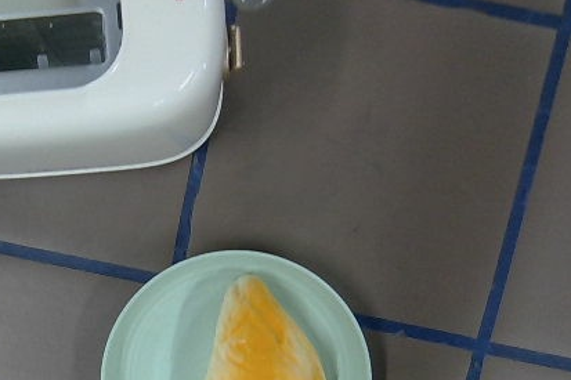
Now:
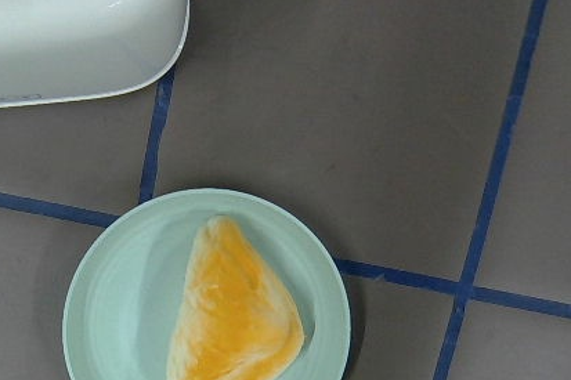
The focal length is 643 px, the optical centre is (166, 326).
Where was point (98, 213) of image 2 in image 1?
[136, 270]
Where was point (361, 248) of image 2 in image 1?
[382, 305]
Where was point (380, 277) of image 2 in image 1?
[401, 332]
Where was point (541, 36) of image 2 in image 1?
[554, 110]
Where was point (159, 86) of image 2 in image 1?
[194, 156]
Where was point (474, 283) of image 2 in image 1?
[491, 340]
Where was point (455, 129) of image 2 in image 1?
[472, 195]
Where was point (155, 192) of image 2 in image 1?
[189, 252]
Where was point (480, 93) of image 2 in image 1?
[496, 162]
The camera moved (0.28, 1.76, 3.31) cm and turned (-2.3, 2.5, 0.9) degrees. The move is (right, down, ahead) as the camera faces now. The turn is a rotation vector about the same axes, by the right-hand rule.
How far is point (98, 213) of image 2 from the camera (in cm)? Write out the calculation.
In image 1: (136, 270)
Lens distortion: small
Without the rotation = (136, 270) rotated by (2.3, -2.5, -0.9) degrees = (107, 244)
Disparity in y = 244 - 213 = 31 px
Pixels from centre = 244 - 326 = -82 px
Depth = (focal length * move down - pixels from centre * move ahead) / disparity = (643 * 1.76 - (-82) * 3.31) / 31 = (1131.68 - (-271.42)) / 31 = 1403.1 / 31 = 45.3 cm
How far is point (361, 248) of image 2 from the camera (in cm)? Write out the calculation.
In image 1: (382, 305)
Lens distortion: small
Without the rotation = (382, 305) rotated by (2.3, -2.5, -0.9) degrees = (351, 276)
Disparity in y = 276 - 248 = 28 px
Pixels from centre = 276 - 326 = -50 px
Depth = (focal length * move down - pixels from centre * move ahead) / disparity = (643 * 1.76 - (-50) * 3.31) / 28 = (1131.68 - (-165.5)) / 28 = 1297.18 / 28 = 46.3 cm
